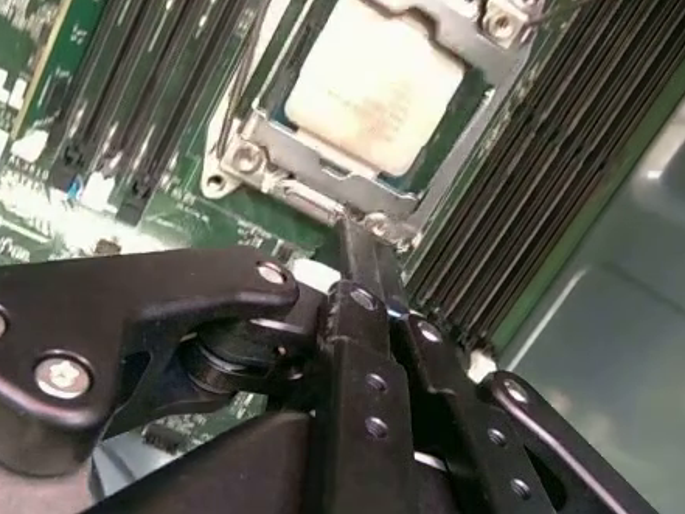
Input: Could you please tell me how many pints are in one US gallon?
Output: Eight pints.
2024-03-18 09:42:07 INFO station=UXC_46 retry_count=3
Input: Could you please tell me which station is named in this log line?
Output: UXC_46
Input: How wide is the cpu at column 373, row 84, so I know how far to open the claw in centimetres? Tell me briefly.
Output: The cpu at column 373, row 84 is approximately 4.3 centimetres in width.
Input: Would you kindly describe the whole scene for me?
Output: A black robotic gripper with visible screws reaches down towards a green circuit board. Near the tip of its fingers is a square processor in a metal frame, with rows of long dark slots on either side. A smooth grey surface is visible at the right.
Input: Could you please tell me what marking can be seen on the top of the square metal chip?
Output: There is a faint, brownish patch of marking that is too blurry to read.
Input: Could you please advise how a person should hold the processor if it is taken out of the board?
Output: Gently, by its edges only.
